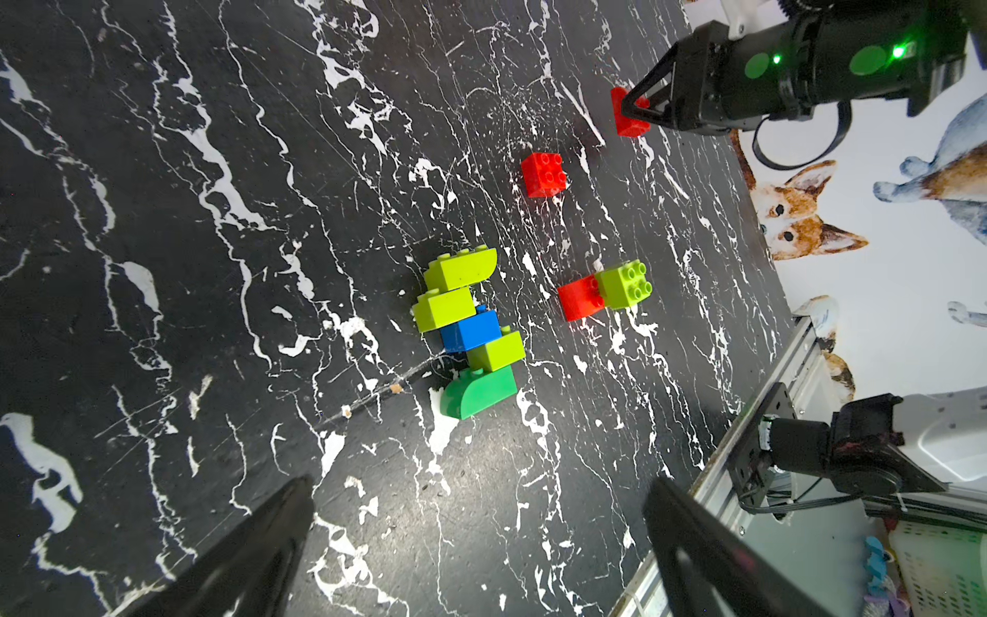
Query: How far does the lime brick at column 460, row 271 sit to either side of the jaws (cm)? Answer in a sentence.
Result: In the left-right direction, the lime brick at column 460, row 271 is displaced from the claw by 1.4 centimetres to the left.
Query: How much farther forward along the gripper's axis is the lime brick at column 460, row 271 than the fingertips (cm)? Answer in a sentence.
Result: The axial distance from the jaws to the lime brick at column 460, row 271 is 15.2 centimetres.
